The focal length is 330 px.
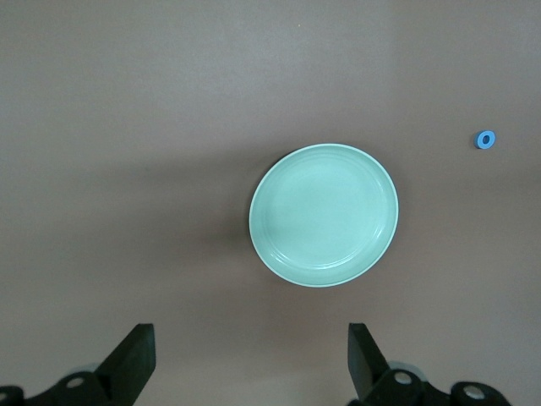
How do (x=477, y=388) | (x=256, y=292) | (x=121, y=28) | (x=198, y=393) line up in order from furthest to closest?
(x=198, y=393)
(x=256, y=292)
(x=121, y=28)
(x=477, y=388)

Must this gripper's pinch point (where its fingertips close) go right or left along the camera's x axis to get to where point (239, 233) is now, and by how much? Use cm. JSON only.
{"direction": "left", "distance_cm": 3.5}

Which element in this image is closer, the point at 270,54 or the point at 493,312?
the point at 270,54

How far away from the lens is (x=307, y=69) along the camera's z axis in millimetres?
394

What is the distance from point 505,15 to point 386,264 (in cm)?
35.0

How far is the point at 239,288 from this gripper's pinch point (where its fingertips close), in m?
0.313

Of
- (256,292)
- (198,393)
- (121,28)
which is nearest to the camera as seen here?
(121,28)

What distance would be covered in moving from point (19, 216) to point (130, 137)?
0.579 feet

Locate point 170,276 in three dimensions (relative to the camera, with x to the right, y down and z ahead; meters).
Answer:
(-0.143, 0.096, 0.454)

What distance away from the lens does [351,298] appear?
494mm

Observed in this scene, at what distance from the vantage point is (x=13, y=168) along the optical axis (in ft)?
1.288

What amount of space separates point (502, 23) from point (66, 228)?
1.988ft

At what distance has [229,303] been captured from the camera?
476 millimetres

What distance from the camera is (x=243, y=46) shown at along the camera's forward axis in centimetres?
37.9

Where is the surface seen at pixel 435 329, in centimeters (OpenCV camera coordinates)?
(26.4, 19.9, 52.8)

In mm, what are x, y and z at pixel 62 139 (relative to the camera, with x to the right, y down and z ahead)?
(-252, -80, 389)

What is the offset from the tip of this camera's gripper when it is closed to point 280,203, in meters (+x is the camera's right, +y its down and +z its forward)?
(0.020, -0.067, 0.270)

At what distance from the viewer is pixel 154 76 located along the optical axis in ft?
1.243

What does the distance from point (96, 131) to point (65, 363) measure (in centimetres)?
34.5

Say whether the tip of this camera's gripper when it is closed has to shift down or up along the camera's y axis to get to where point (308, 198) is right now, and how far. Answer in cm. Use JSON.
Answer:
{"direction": "up", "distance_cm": 7.3}

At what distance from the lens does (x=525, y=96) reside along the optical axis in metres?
0.430

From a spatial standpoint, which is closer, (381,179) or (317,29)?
(317,29)

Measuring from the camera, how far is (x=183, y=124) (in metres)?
0.398

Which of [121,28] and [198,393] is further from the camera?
[198,393]

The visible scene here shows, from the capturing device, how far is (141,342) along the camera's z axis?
0.135m

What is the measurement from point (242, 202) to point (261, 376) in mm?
291

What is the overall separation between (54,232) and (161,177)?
15.9cm
